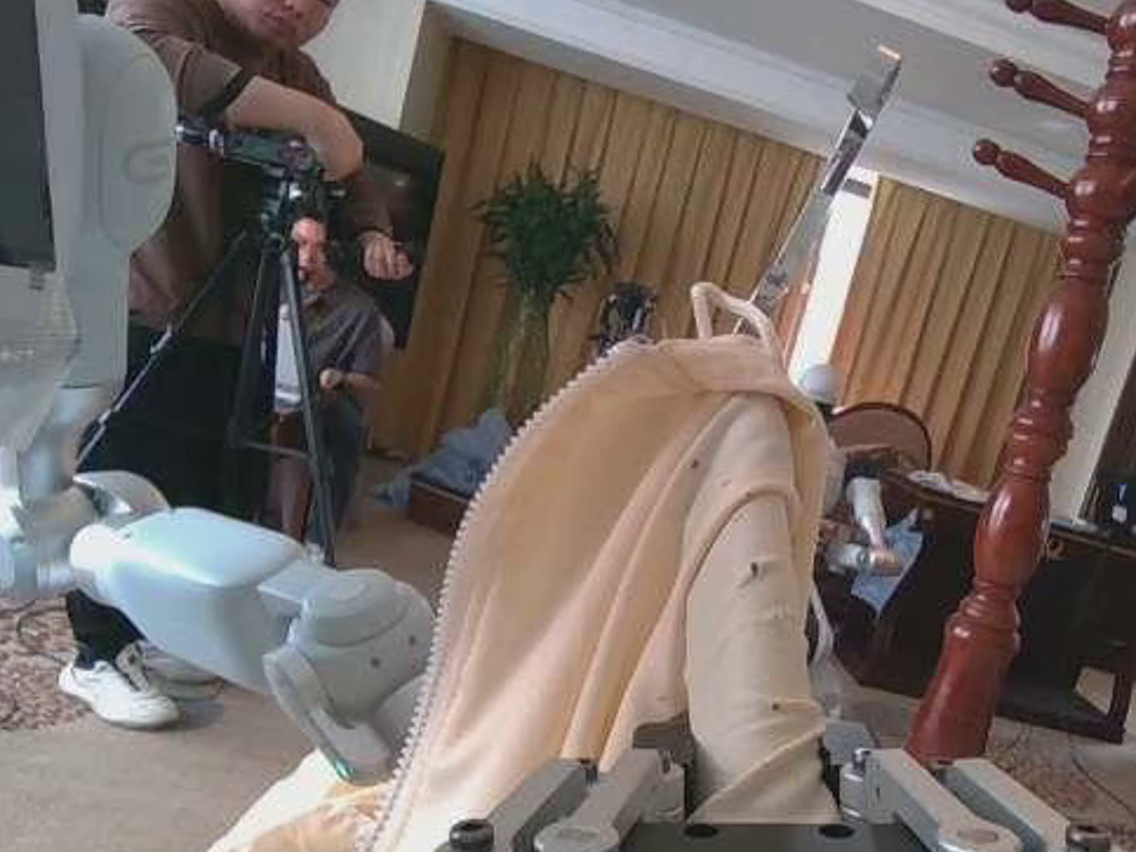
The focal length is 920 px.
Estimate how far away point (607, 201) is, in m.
4.81
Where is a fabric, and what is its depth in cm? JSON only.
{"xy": [951, 276], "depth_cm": 521.7}
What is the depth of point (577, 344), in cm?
484.4
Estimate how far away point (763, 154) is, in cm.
485.4
